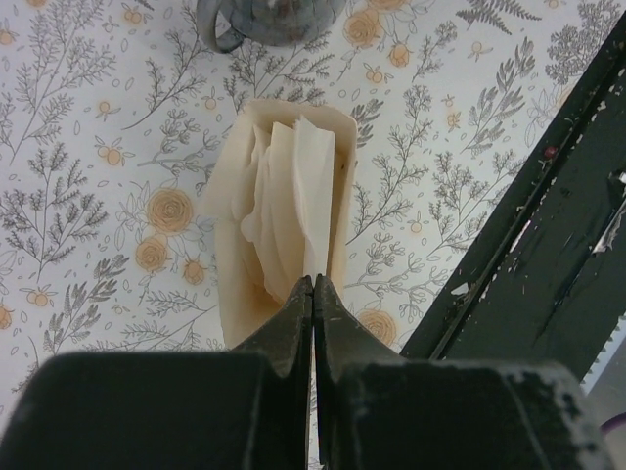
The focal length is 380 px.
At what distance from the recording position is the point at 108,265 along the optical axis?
326 millimetres

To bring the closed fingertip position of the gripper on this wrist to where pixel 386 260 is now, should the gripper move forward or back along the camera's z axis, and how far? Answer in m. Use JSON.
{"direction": "forward", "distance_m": 0.178}

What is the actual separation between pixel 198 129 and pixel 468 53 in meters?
0.235

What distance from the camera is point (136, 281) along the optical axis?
0.327 metres

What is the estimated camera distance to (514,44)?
0.319 m

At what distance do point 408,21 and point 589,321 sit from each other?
29.9 centimetres

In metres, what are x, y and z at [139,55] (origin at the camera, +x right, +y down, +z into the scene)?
(-0.150, -0.151, 0.317)

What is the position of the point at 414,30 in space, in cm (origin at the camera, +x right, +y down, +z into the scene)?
(8.0, -17.1, 31.8)

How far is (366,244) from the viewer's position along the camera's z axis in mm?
327

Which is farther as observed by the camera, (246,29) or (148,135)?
(148,135)

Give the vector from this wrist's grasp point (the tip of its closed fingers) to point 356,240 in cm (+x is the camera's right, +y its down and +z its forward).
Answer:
(3.4, -1.6, 17.7)

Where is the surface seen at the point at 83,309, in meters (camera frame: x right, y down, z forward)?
(-0.203, 0.064, 0.327)

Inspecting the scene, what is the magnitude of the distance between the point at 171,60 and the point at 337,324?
306 mm

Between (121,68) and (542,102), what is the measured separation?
35.5cm

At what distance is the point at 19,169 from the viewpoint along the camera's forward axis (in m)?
0.321

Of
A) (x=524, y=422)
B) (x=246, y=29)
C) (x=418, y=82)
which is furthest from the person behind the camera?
(x=418, y=82)

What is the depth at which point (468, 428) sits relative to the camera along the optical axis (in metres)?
0.031

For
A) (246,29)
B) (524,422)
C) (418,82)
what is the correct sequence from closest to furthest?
(524,422)
(246,29)
(418,82)

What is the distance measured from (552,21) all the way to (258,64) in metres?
0.249

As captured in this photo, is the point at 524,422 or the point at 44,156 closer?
the point at 524,422

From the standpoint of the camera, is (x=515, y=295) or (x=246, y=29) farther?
(x=515, y=295)

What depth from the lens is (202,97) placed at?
319 mm

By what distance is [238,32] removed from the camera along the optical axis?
29.7 centimetres

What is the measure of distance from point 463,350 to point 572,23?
29.0 cm

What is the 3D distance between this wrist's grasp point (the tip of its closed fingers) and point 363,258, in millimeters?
182

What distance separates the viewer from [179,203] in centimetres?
32.4

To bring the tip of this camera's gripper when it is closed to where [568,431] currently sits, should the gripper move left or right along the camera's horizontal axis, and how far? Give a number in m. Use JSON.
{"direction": "right", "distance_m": 0.023}
